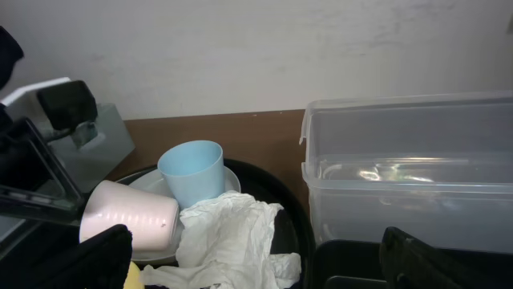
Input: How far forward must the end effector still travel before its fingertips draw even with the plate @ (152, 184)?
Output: roughly 27.3 cm
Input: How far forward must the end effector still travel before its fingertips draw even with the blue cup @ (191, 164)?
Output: roughly 23.2 cm
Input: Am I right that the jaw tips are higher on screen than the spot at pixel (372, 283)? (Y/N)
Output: Y
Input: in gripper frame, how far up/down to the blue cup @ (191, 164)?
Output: down 9.9 cm
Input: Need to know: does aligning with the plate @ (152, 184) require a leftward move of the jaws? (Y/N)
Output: Y
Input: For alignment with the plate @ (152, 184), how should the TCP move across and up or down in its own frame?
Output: left 16.2 cm, down 15.7 cm
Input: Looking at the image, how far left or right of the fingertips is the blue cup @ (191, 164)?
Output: left 8.6 cm
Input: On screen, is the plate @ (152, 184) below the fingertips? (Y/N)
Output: N
